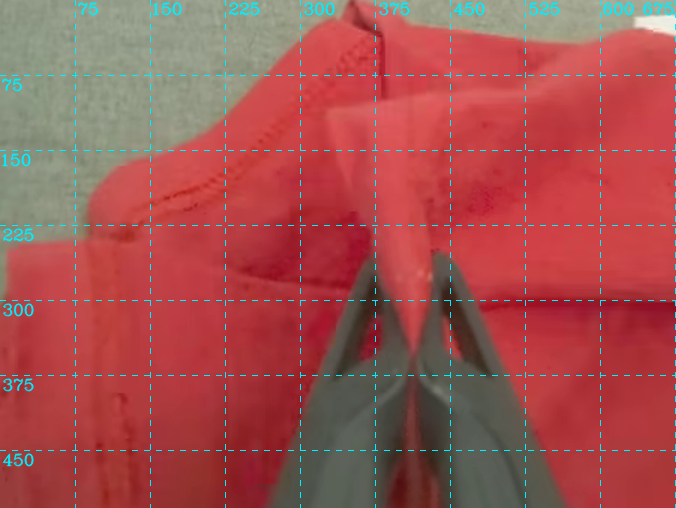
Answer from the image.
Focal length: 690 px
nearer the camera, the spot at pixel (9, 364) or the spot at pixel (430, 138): the spot at pixel (9, 364)
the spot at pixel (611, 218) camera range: 16.1 centimetres
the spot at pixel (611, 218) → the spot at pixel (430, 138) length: 5.0 centimetres
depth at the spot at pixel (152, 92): 17.6 centimetres
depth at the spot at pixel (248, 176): 15.5 centimetres
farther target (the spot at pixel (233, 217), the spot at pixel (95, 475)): the spot at pixel (233, 217)
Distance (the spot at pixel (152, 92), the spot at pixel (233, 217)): 5.0 centimetres
